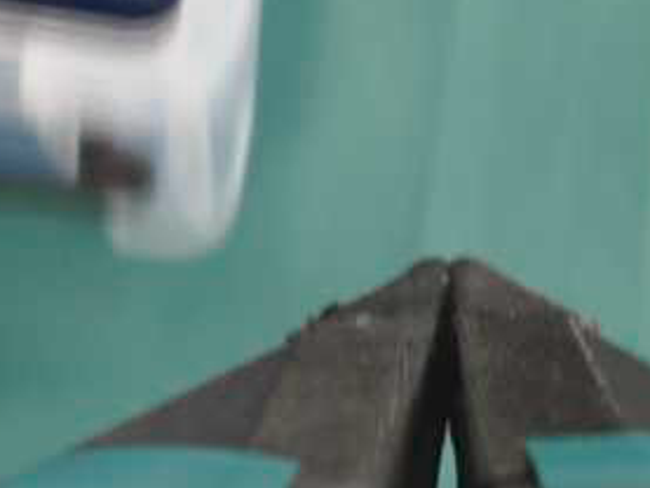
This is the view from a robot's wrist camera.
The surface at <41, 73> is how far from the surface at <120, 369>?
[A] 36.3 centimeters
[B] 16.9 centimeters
B
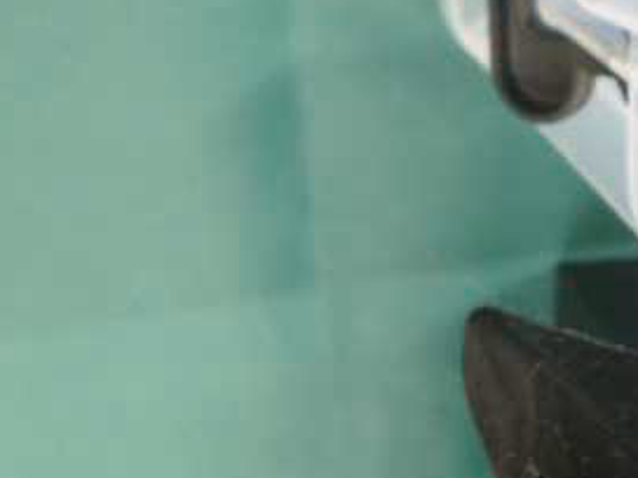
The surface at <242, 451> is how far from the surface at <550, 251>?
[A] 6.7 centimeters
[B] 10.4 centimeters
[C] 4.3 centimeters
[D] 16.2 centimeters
B
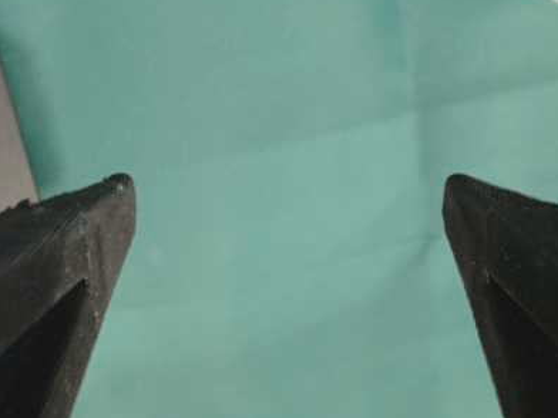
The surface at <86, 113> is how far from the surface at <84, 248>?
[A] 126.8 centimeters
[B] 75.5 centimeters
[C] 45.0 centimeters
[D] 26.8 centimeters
D
